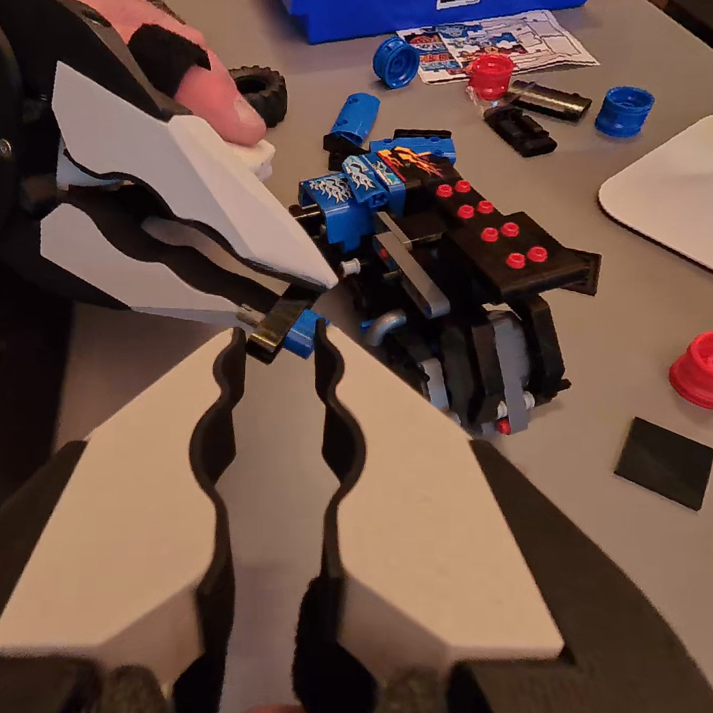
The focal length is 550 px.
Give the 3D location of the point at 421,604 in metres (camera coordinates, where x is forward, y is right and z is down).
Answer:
(0.068, 0.007, 0.031)

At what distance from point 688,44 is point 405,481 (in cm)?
57.6

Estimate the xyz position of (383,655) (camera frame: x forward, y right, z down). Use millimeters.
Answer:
(70, 3, 38)

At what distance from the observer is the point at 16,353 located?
24.4 cm

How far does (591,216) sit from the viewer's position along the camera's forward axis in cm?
36.5

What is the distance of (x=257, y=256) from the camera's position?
158 mm

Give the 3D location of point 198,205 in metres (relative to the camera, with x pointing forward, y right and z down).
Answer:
(0.157, -0.048, -0.043)

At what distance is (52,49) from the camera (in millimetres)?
154

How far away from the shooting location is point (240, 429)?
25.0 centimetres

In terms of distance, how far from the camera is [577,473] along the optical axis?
24.9cm

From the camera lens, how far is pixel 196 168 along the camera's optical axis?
154 millimetres

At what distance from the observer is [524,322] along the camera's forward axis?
222 mm

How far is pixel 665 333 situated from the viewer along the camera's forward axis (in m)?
0.30
